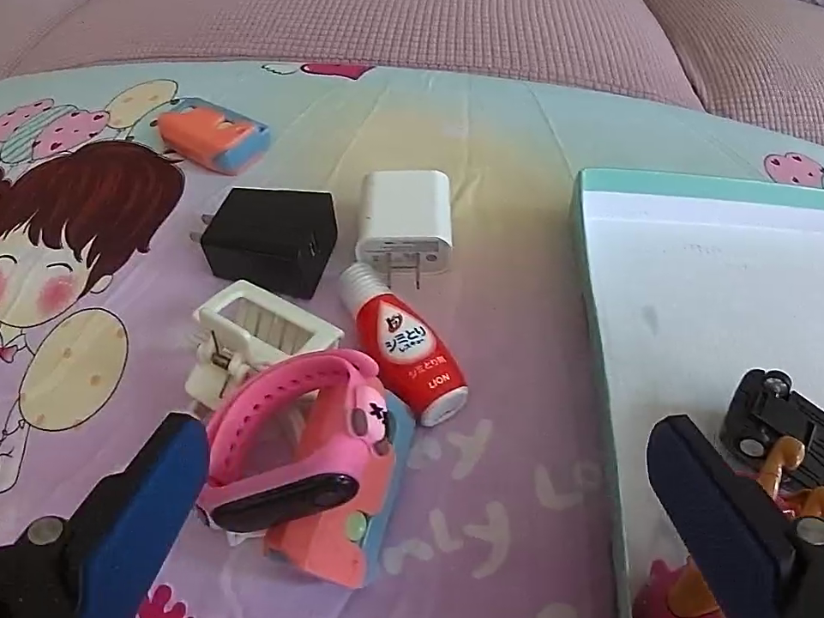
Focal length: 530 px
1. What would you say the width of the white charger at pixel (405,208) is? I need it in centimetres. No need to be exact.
4 cm
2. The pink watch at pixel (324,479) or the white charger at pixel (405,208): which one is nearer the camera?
the pink watch
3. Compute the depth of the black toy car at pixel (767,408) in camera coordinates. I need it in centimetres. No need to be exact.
16 cm
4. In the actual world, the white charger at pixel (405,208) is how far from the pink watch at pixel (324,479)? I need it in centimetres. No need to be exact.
13 cm
